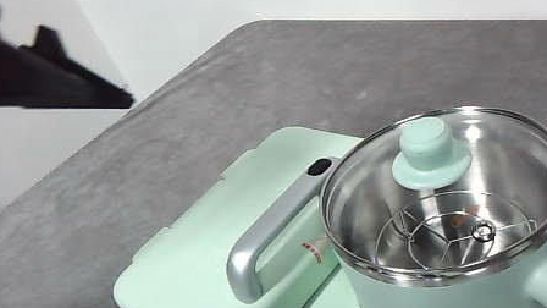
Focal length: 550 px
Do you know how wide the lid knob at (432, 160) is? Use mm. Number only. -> 43
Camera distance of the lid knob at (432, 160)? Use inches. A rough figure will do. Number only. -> 13
